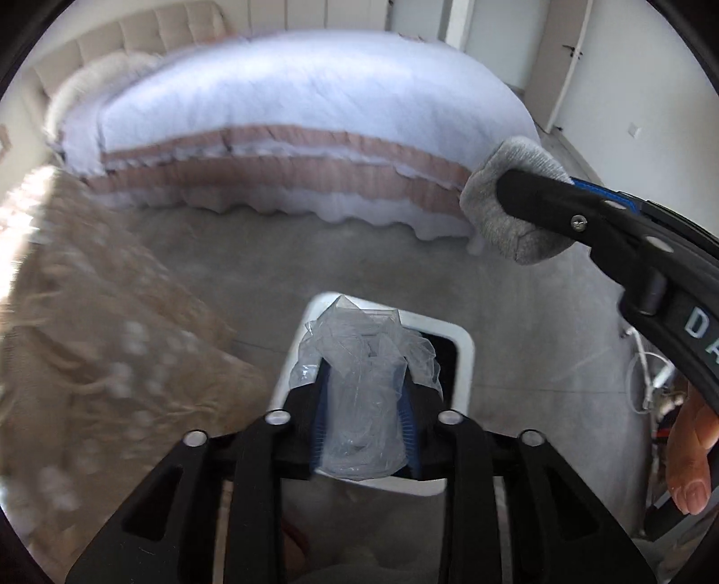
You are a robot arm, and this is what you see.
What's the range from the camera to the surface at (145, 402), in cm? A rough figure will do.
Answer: About 14 cm.
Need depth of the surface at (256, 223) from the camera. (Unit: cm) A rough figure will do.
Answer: About 80 cm.
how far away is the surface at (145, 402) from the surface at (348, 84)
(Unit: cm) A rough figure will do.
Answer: About 60 cm.
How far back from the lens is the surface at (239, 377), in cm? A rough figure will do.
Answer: About 29 cm.
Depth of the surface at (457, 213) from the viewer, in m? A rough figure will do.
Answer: About 0.66 m.
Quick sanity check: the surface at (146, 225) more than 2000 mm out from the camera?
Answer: No.
